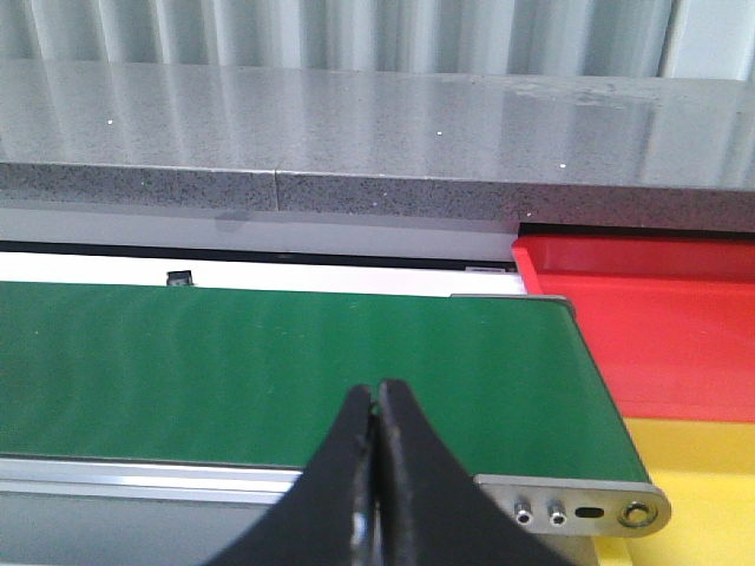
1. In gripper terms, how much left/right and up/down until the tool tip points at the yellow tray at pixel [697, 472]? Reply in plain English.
Move 17.9 centimeters to the right and 15.3 centimeters down.
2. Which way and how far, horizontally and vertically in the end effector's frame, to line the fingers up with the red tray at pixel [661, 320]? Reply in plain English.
The alignment correction needed for the red tray at pixel [661, 320] in the gripper's frame is 22.9 centimeters to the right and 13.6 centimeters down.
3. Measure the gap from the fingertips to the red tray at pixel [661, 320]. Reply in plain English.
My estimate: 43.0 centimeters.
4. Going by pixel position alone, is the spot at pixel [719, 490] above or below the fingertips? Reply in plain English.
The spot at pixel [719, 490] appears below the fingertips in the photo.
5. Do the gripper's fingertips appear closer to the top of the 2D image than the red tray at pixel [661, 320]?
No.
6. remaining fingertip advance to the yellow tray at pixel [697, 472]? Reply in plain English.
That'd be 17.4 centimeters.
